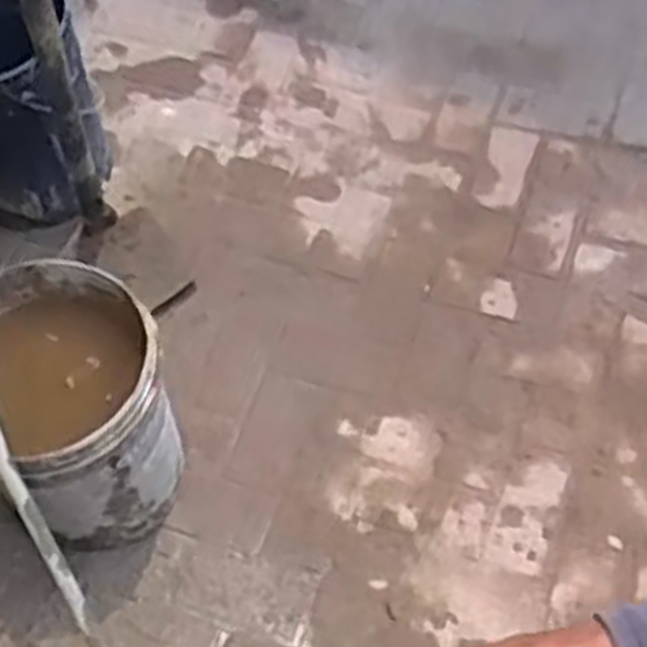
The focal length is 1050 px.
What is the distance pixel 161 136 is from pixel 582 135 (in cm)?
87.2

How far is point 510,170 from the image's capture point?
6.876ft

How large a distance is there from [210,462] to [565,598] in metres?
0.62

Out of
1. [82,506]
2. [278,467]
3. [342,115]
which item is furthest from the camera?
[342,115]

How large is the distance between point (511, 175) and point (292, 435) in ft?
2.32

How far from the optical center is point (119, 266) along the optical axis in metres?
2.02

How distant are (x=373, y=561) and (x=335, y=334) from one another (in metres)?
0.43

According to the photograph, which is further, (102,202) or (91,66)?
(91,66)

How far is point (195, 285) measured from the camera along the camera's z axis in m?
1.98

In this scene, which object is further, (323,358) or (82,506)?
(323,358)

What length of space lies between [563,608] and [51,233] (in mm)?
1196

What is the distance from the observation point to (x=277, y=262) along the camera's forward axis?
200.1cm

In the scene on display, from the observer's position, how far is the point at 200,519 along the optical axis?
1712 mm

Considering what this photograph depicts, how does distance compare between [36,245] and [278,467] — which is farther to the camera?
[36,245]

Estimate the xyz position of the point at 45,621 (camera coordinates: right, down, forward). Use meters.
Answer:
(-0.438, 0.470, 1.623)

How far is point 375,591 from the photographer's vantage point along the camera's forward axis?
5.288 ft

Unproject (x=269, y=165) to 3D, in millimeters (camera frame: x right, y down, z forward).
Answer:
(-111, -319, 2153)

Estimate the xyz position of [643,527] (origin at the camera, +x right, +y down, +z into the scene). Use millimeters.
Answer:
(505, 322, 1655)

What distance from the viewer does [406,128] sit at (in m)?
2.20

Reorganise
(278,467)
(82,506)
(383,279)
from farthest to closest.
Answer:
(383,279)
(278,467)
(82,506)

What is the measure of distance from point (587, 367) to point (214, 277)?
70.1cm

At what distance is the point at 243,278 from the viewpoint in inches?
77.93

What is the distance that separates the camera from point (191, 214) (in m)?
2.09
